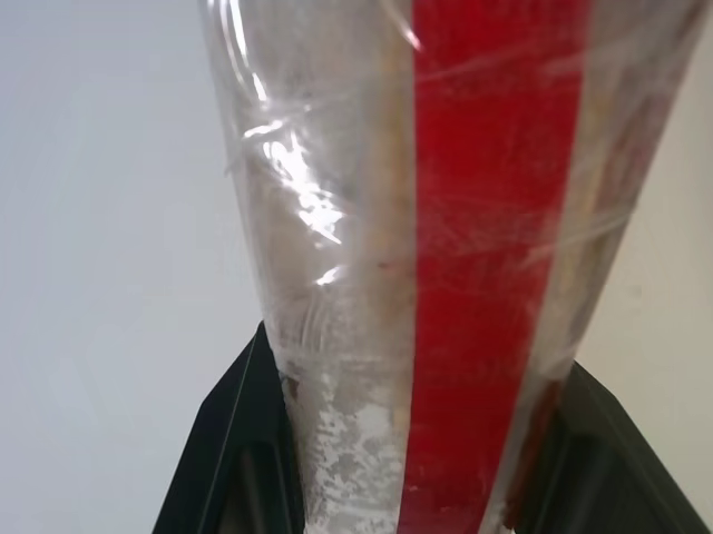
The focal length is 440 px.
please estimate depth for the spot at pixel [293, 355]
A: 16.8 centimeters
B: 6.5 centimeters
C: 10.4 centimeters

B

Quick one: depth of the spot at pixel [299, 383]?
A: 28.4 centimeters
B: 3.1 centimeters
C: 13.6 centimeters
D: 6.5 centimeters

D

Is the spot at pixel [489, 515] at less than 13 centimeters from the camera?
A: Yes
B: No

A

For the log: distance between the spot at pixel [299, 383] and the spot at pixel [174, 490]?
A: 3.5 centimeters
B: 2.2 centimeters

B

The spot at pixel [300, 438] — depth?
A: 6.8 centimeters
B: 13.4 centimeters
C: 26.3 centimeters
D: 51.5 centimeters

A

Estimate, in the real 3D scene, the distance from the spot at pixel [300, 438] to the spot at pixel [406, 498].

1.9 centimeters.

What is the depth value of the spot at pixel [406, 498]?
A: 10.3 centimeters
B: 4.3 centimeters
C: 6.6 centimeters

C

